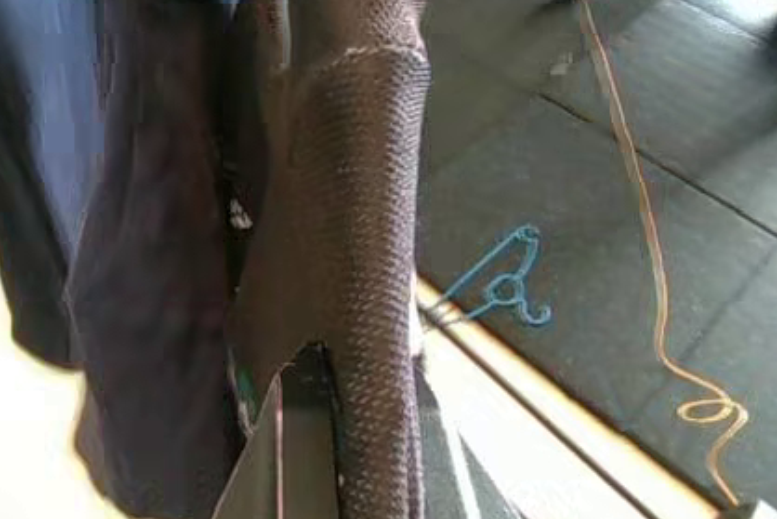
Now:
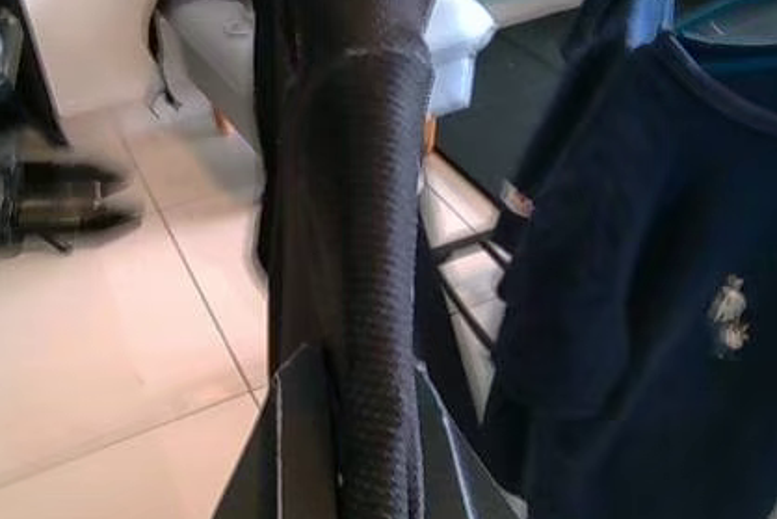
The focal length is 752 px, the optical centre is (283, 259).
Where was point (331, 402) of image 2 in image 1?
on the gripper
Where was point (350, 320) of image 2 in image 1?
on the gripper
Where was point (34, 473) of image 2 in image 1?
out of view
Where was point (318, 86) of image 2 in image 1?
on the gripper
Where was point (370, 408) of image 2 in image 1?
on the gripper
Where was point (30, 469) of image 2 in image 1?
out of view
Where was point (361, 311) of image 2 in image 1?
on the gripper
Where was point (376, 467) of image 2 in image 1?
on the gripper
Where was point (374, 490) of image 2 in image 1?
on the gripper
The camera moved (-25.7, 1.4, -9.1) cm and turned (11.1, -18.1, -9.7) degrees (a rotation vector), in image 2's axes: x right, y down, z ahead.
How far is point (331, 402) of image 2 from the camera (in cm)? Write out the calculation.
In image 1: it moves with the camera, so can't triangulate
Depth ~ 8.0 cm
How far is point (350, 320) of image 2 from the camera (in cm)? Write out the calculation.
In image 1: it moves with the camera, so can't triangulate
Depth ~ 7.9 cm
